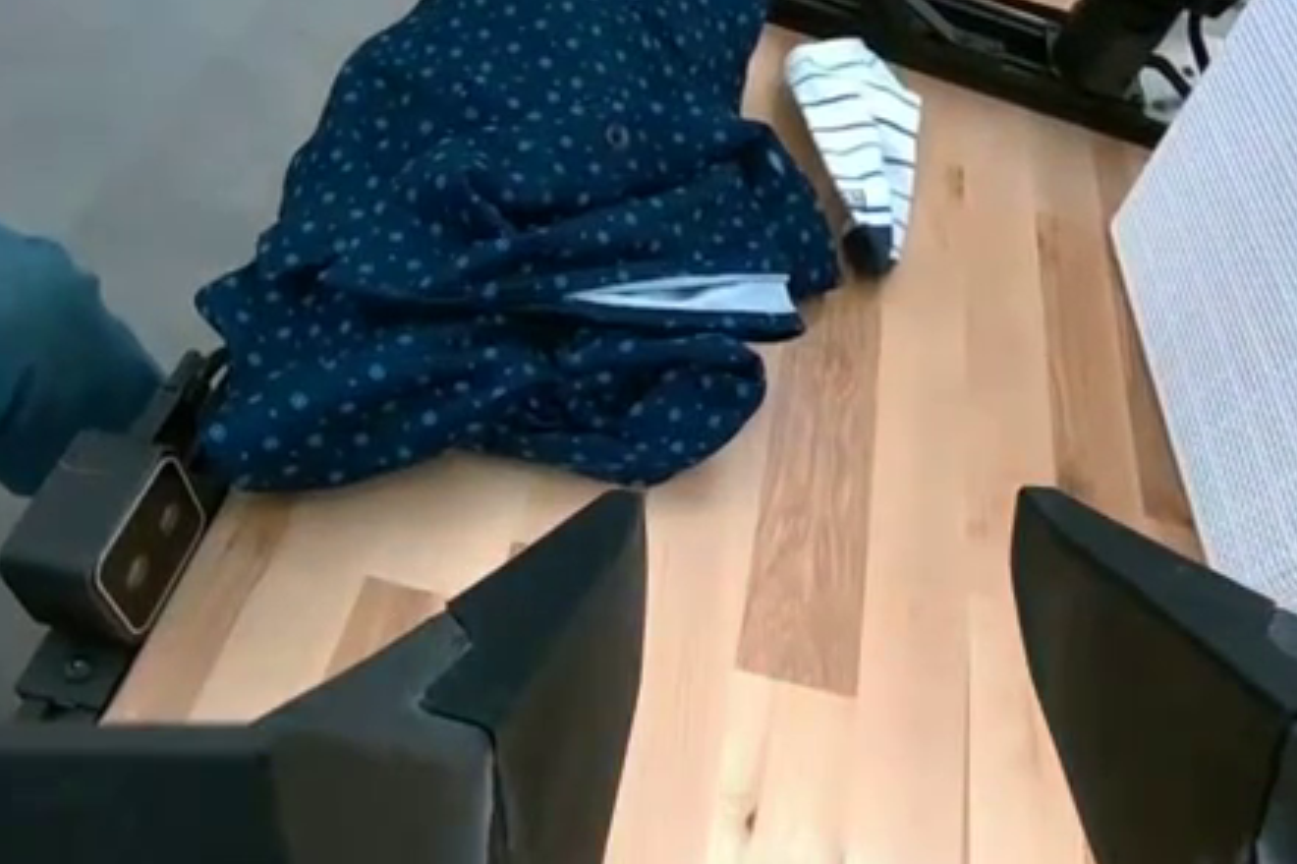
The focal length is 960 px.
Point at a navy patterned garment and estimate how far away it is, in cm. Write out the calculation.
Pixel: (514, 219)
Edge pixels: (320, 124), (759, 405)
Span in the image = √((759 - 320)² + (405 - 124)²) = 521 px
Real span ≈ 21.5 cm
Distance = focal length · real span / span in the image = 960 · 21.5 / 521 = 39.6 cm
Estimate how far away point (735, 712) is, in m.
0.332
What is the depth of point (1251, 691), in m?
0.063
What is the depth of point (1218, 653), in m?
0.068
